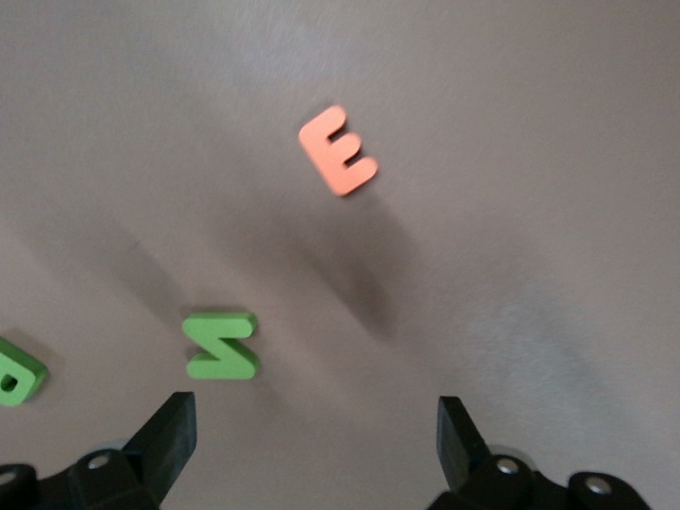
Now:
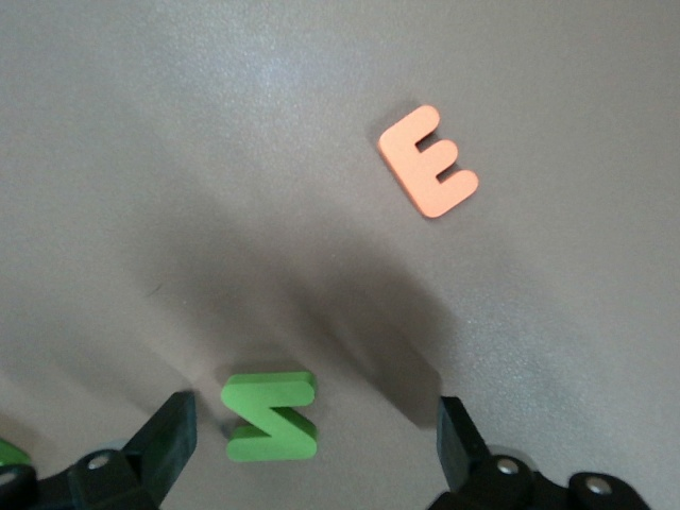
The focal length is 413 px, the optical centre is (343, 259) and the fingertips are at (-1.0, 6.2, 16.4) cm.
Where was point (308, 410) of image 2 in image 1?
[248, 340]
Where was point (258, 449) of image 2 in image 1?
[211, 370]
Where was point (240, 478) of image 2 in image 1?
[199, 393]
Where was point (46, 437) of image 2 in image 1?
[57, 352]
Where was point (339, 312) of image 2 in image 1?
[273, 268]
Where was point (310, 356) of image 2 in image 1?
[252, 301]
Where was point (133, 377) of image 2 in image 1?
[120, 311]
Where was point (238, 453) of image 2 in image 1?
[195, 371]
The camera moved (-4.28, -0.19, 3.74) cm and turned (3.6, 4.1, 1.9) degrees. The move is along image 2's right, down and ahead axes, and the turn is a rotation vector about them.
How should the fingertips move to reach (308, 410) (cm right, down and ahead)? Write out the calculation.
In image 1: (248, 340)
Lens distortion: small
With the camera's turn undone = (248, 340) rotated by (-3.6, -4.1, -1.9) degrees = (218, 373)
Shift in x = 218 − 308 = -90 px
Pixels from centre = 218 − 343 = -125 px
Depth = (focal length × move right − pixels from centre × move ahead) ÷ shift = (413 × (-4.28) − (-125) × 3.74) ÷ (-90) = (-1767.64 − (-467.5)) ÷ (-90) = -1300.14 ÷ (-90) = 14.4 cm
Right of the camera = (x − centre x) × depth ÷ focal length = (308 − 343) × 14.4 ÷ 413 = -1.2 cm
Down from the camera = (y − centre y) × depth ÷ focal length = (410 − 259) × 14.4 ÷ 413 = 5.3 cm
Offset = (right, down, depth) − fingertips = (-1.2, 5.3, 14.4) − (-1.0, 6.2, 16.4) = (-0.2, -0.9, -2.0) cm
Would the fingertips close on that exact spot? maybe
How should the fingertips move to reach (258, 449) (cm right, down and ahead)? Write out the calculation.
In image 1: (211, 370)
Lens distortion: small
With the camera's turn undone = (211, 370) rotated by (-3.6, -4.1, -1.9) degrees = (179, 407)
Shift in x = 179 − 258 = -79 px
Pixels from centre = 179 − 343 = -164 px
Depth = (focal length × move right − pixels from centre × move ahead) ÷ shift = (413 × (-4.28) − (-164) × 3.74) ÷ (-79) = (-1767.64 − (-613.36)) ÷ (-79) = -1154.28 ÷ (-79) = 14.6 cm
Right of the camera = (x − centre x) × depth ÷ focal length = (258 − 343) × 14.6 ÷ 413 = -3.0 cm
Down from the camera = (y − centre y) × depth ÷ focal length = (449 − 259) × 14.6 ÷ 413 = 6.7 cm
Offset = (right, down, depth) − fingertips = (-3.0, 6.7, 14.6) − (-1.0, 6.2, 16.4) = (-2.0, 0.5, -1.8) cm
Would the fingertips close on that exact spot? maybe
